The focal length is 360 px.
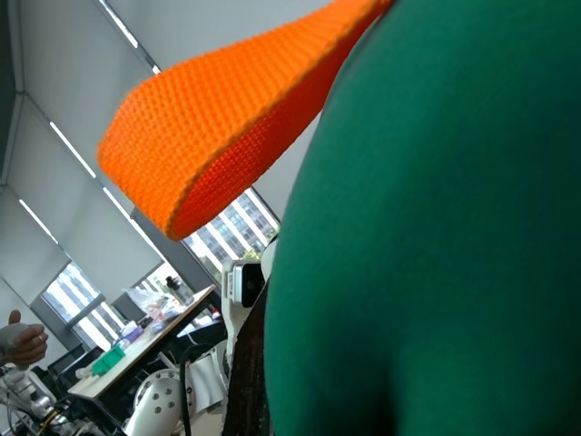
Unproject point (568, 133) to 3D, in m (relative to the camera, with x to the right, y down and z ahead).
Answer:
(0.039, -0.012, 0.049)

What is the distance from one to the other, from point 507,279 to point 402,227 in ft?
0.057

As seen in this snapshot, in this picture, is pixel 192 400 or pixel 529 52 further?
pixel 192 400

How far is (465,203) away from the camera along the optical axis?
5.3cm

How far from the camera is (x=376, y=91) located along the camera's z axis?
0.054m

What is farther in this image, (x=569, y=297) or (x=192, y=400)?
(x=192, y=400)

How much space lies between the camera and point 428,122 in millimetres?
52

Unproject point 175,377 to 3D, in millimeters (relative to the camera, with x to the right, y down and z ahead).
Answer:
(-112, 162, 361)

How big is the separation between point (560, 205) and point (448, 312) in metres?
0.022

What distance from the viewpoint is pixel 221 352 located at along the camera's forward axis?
1.192 feet

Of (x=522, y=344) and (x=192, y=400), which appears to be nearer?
(x=522, y=344)

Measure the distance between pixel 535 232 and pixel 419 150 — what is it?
21 mm

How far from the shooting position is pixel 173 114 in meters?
0.067

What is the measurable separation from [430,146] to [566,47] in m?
0.021

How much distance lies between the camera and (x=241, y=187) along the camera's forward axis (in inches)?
3.55

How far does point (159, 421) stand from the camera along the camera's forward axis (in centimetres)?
33.6

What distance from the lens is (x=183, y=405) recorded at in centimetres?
34.3

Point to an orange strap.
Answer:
(236, 126)
